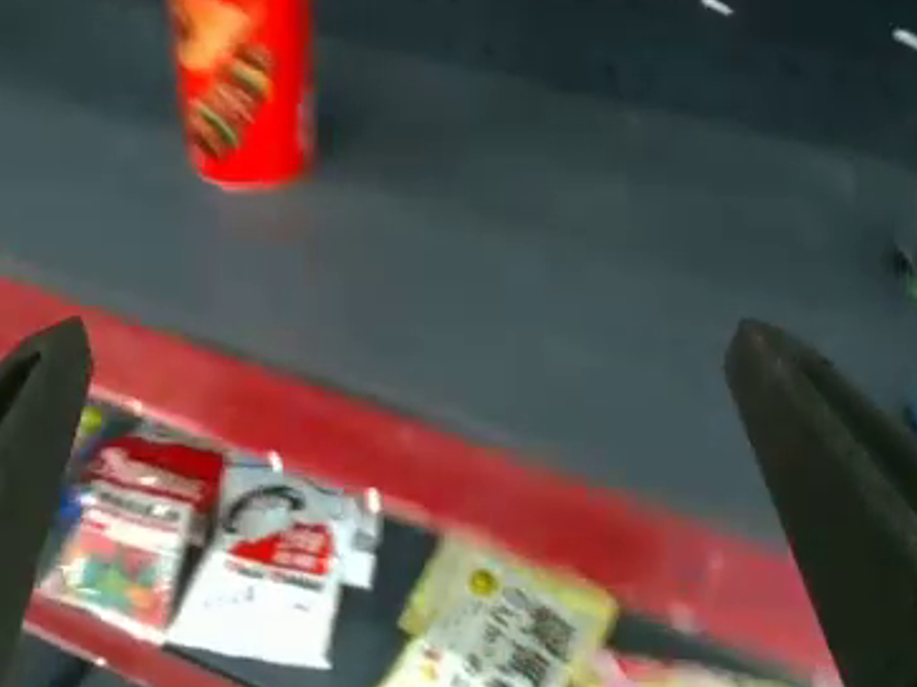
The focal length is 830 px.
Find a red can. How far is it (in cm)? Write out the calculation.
Position in the image: (236, 49)
Edges: (175, 56), (309, 53)
Size in the image = √((309 - 175)² + (56 - 53)²) = 134 px
True size ≈ 6.3 cm
Distance from the camera = focal length · true size / size in the image = 830 · 6.3 / 134 = 39.0 cm
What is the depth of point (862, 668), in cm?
9.2
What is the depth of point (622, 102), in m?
0.511
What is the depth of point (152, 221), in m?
0.417
